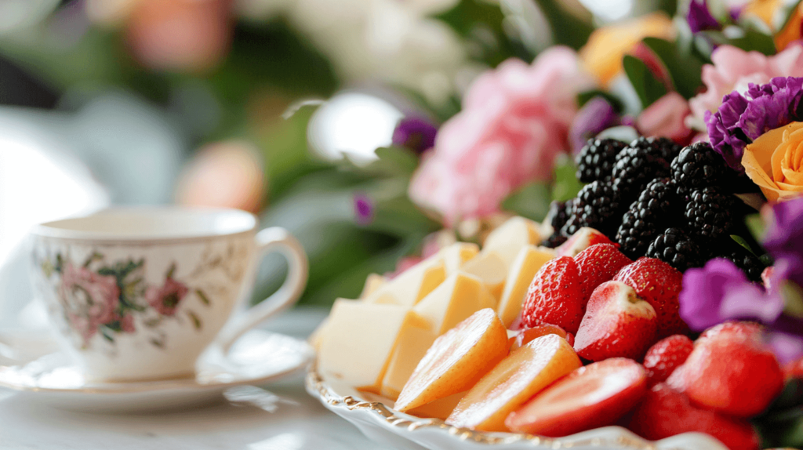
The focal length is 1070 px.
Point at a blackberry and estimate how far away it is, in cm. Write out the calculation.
Position in the image: (648, 217)
Opposite edges: (624, 252), (672, 180)
Apparent size = √((672 - 624)² + (252 - 180)²) = 87 px
Real size ≈ 2.7 cm
Distance from the camera = focal length × real size / apparent size = 1070 × 2.7 / 87 = 33.2 cm
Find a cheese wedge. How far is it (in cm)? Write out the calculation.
Position in the image: (364, 341)
Opposite edges: (322, 373), (406, 307)
Apparent size = √((406 - 322)² + (373 - 307)²) = 107 px
Real size ≈ 3.6 cm
Distance from the camera = focal length × real size / apparent size = 1070 × 3.6 / 107 = 36.0 cm
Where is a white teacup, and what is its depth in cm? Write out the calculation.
Position in the image: (155, 286)
Opposite edges: (44, 299), (304, 267)
Apparent size = √((304 - 44)² + (299 - 267)²) = 262 px
Real size ≈ 9.4 cm
Distance from the camera = focal length × real size / apparent size = 1070 × 9.4 / 262 = 38.4 cm
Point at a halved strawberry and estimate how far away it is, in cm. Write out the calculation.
Position in the image: (582, 400)
Opposite edges: (510, 428), (644, 375)
Apparent size = √((644 - 510)² + (428 - 375)²) = 144 px
Real size ≈ 3.9 cm
Distance from the camera = focal length × real size / apparent size = 1070 × 3.9 / 144 = 29.0 cm
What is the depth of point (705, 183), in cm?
32.5
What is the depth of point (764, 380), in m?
0.274
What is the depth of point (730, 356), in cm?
27.7
